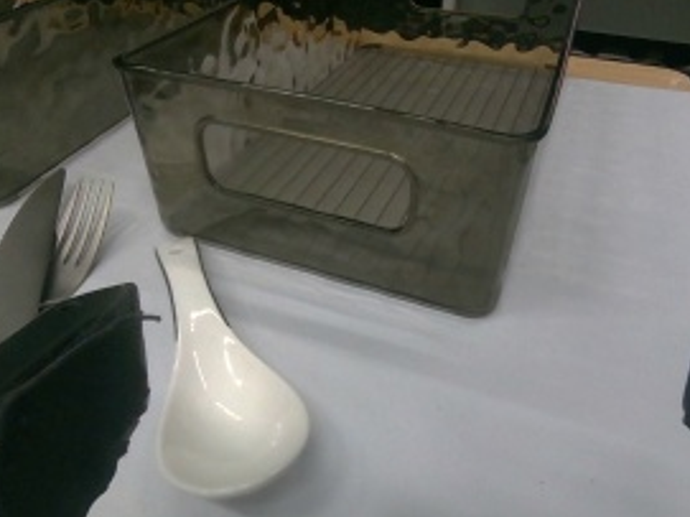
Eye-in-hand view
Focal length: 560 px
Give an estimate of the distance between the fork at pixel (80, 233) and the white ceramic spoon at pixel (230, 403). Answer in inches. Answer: 5.0
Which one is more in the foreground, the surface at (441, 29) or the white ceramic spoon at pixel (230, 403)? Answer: white ceramic spoon at pixel (230, 403)
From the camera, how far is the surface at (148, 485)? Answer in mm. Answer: 161
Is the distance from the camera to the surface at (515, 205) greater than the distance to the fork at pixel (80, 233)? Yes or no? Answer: no
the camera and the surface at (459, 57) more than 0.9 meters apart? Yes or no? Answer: no
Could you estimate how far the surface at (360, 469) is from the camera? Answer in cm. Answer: 16.3
